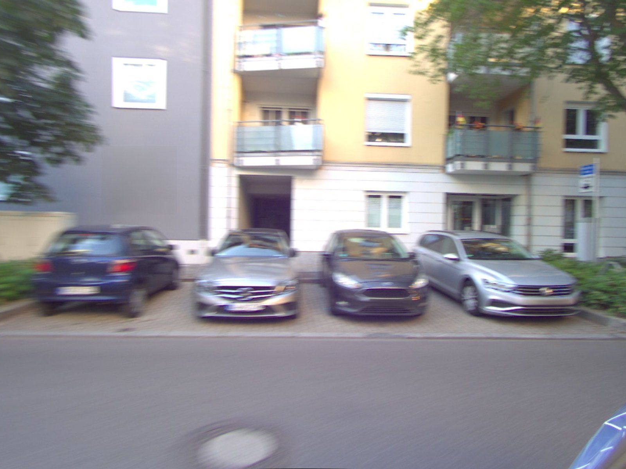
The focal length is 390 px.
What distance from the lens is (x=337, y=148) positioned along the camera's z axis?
12.5 metres

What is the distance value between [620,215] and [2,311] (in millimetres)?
16883

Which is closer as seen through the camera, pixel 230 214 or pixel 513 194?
pixel 230 214

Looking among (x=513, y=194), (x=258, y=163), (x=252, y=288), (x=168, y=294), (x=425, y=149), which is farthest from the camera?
(x=513, y=194)

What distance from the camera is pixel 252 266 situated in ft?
21.8

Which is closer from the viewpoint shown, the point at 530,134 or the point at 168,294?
the point at 168,294

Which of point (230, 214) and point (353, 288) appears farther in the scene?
point (230, 214)

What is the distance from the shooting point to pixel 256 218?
20673 millimetres

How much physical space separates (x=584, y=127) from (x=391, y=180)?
6.85m

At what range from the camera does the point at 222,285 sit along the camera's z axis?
617cm

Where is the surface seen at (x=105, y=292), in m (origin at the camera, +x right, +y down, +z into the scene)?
(-3.35, 0.90, 6.19)

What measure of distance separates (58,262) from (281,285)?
3.58 metres

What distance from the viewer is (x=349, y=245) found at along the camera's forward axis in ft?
31.7

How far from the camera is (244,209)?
48.5 ft

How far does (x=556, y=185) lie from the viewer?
513 inches

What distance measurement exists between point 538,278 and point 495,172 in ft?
23.0

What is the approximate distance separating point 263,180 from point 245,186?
95 centimetres

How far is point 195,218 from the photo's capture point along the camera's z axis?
12195mm

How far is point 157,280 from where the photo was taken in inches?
288

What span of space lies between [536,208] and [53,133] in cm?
1372

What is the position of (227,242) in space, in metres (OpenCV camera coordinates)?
(-1.79, 0.16, 8.06)

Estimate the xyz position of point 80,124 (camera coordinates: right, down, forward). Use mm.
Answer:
(-4529, -2051, 7427)

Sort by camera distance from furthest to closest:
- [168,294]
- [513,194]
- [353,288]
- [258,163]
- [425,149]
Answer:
1. [513,194]
2. [425,149]
3. [258,163]
4. [168,294]
5. [353,288]
